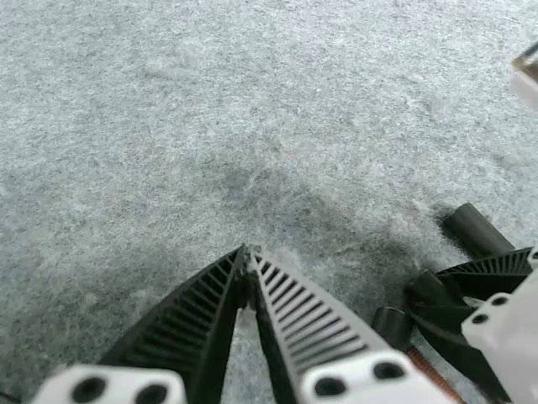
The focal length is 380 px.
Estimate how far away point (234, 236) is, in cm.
20.0
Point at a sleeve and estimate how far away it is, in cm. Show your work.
Position in the image: (475, 229)
Edge pixels: (464, 248), (489, 223)
Size in the image = sqrt((489 - 464)^2 + (248 - 223)^2) = 35 px
Physical size: about 1.9 cm
Distance from the camera = focal length * physical size / size in the image = 380 * 1.9 / 35 = 20.6 cm
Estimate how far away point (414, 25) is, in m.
0.33
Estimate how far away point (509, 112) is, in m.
0.28
